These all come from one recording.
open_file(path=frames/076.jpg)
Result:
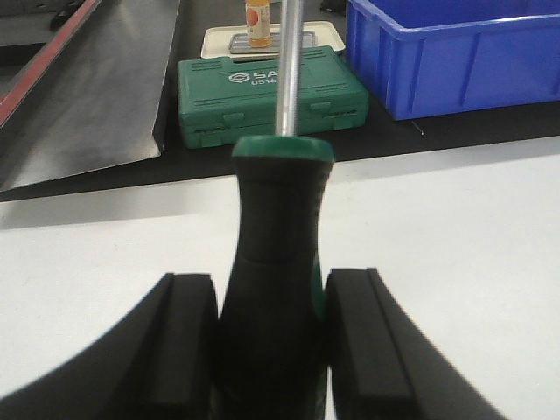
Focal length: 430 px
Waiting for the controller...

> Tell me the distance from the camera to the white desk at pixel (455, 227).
approximately 64.1cm
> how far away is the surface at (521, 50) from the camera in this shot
approximately 76.9cm
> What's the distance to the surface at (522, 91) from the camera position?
approximately 82.5cm
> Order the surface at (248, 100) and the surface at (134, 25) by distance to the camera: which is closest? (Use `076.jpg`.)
the surface at (248, 100)
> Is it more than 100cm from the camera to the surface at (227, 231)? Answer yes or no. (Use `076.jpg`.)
no
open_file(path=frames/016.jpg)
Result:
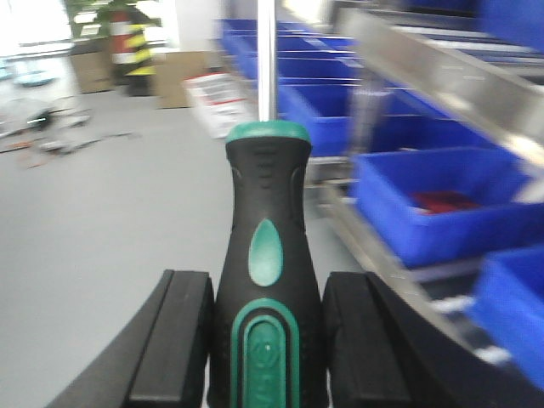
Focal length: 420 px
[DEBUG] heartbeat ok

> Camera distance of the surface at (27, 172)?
approximately 224.3cm
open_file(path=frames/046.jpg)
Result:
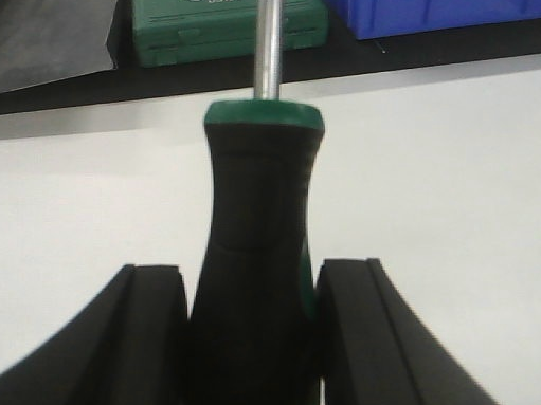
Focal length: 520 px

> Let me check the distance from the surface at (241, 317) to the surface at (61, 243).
approximately 58.0cm
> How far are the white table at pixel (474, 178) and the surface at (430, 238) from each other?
approximately 14.0cm
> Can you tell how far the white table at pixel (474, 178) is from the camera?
approximately 70.2cm
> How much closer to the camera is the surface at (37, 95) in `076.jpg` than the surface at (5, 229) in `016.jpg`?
88.1cm
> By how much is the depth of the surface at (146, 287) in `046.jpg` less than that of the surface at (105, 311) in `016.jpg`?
134.2cm
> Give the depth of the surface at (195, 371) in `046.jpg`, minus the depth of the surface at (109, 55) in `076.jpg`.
-104.9cm
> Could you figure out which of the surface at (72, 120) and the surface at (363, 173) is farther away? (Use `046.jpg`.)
the surface at (72, 120)
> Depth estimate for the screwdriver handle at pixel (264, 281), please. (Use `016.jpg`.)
approximately 10.6cm
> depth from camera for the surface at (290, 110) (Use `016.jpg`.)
approximately 172.3cm
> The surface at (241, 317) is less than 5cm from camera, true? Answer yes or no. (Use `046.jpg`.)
no
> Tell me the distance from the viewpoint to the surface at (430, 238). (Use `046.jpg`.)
approximately 61.8cm
